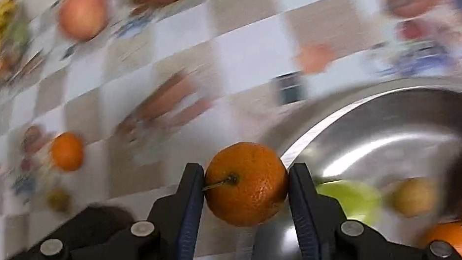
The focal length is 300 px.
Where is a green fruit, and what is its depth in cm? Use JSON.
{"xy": [361, 202], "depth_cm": 15.7}
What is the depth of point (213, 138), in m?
0.24
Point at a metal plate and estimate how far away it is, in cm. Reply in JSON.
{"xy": [391, 132], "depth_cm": 19.4}
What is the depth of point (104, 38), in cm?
35.1
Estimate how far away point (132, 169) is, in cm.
25.3
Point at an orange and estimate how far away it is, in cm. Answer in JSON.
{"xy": [245, 188], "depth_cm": 11.4}
